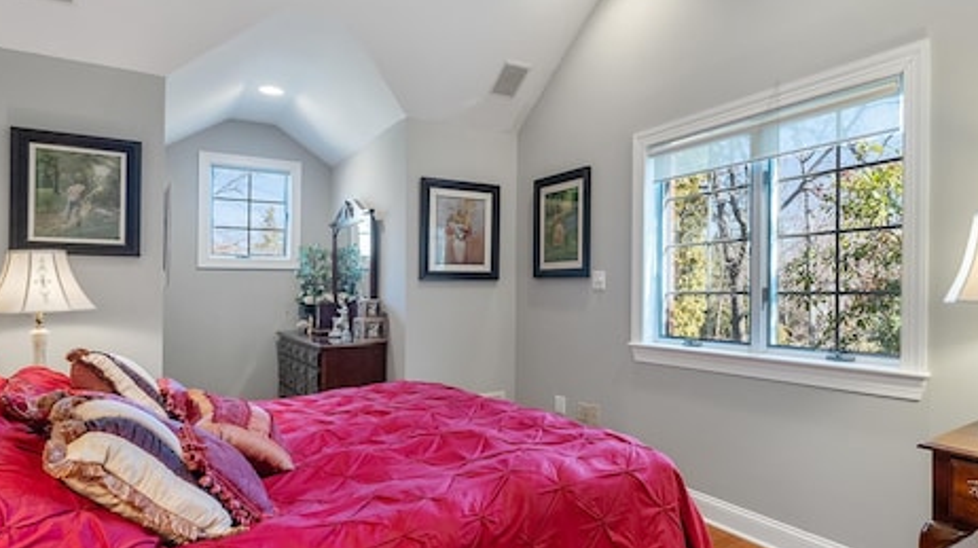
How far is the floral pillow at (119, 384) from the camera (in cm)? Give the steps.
Endpoints: (66, 361), (162, 393)
Physical span ≈ 27.9 cm
Span in the image = √((162 - 66)² + (393 - 361)²) = 101 px
Focal length ≈ 590 px
Distance from the camera = focal length × physical span / span in the image = 590 × 27.9 / 101 = 163.0 cm
